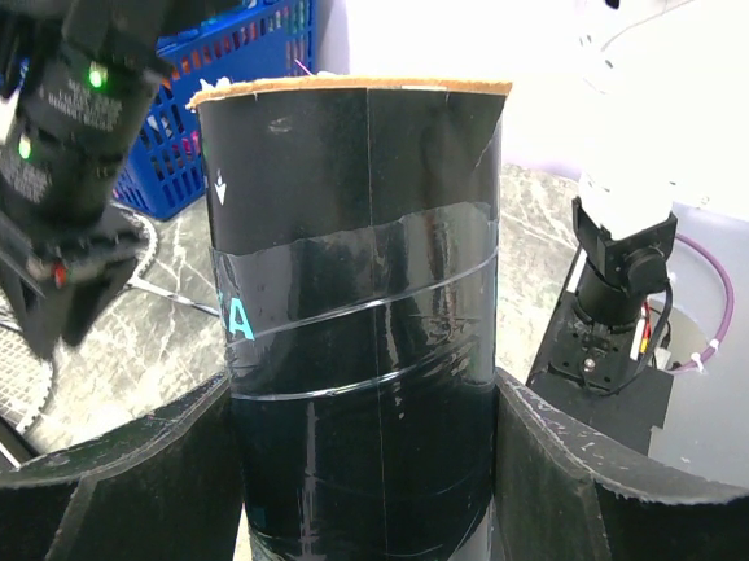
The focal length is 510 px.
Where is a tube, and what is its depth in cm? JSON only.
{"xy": [359, 259], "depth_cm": 9.0}
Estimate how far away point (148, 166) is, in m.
0.577
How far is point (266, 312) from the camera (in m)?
0.095
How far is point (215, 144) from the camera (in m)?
0.092
